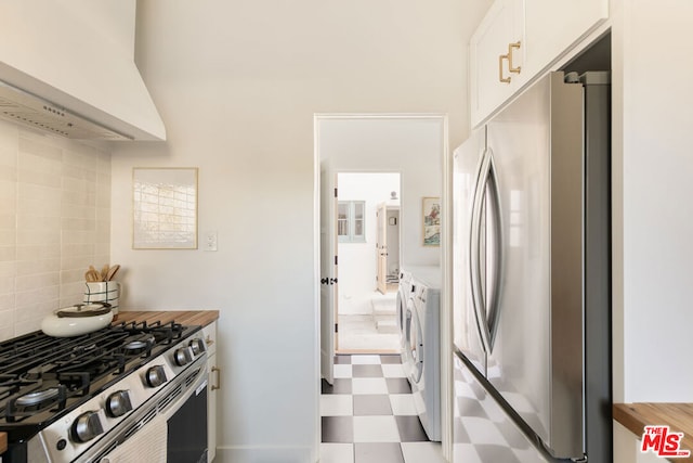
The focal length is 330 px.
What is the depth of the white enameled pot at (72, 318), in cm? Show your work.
Opposite edges: (41, 327), (113, 312)
Real size: about 31.9 cm
Apparent size = sqrt((113 - 41)^2 + (327 - 312)^2) = 74 px
Depth = focal length * real size / apparent size = 330 * 31.9 / 74 = 142.3 cm
